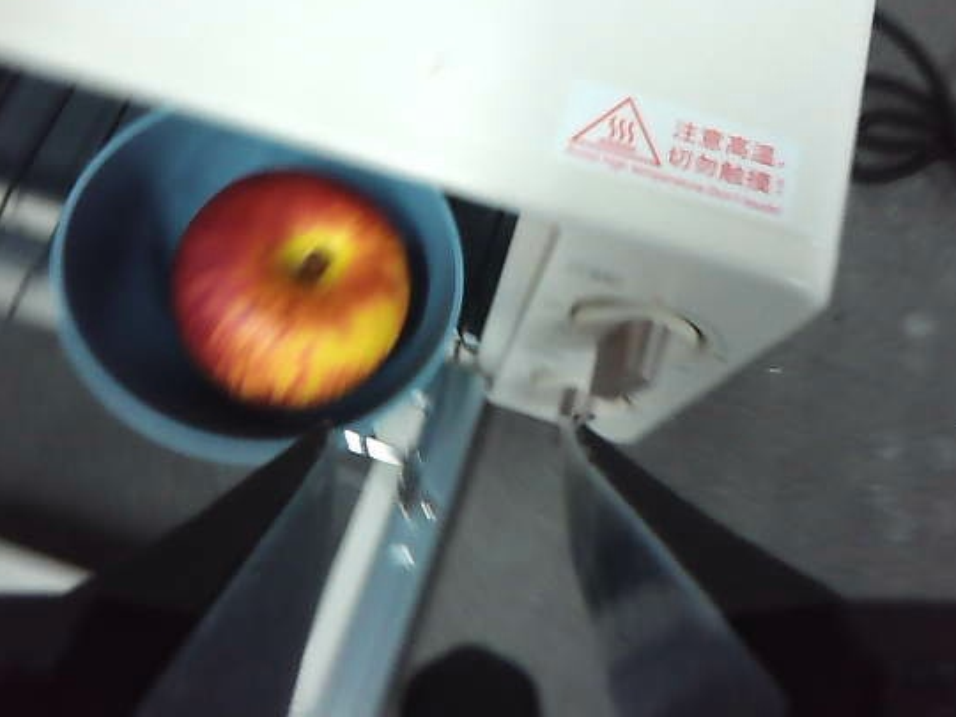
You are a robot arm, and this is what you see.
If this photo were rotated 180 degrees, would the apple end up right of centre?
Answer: yes
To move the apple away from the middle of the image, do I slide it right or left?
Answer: left
